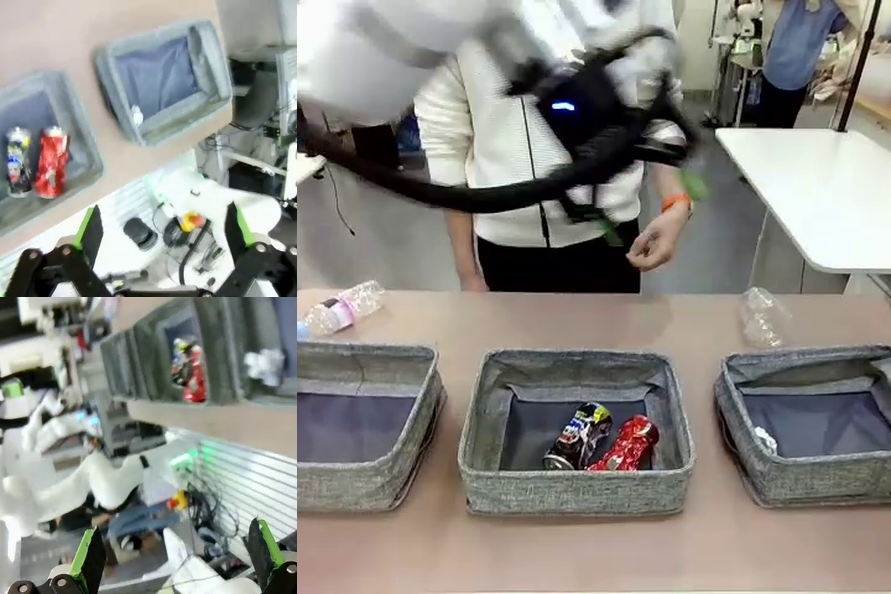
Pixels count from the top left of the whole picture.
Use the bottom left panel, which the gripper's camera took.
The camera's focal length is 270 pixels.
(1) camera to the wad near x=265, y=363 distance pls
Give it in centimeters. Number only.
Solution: 35.0
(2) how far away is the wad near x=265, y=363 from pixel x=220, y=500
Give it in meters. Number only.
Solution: 0.660
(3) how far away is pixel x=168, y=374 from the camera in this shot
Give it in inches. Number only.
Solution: 27.6
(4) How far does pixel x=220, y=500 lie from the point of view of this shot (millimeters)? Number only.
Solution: 922
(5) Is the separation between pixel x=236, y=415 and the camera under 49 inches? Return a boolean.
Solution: True
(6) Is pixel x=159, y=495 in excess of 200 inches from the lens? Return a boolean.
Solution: False
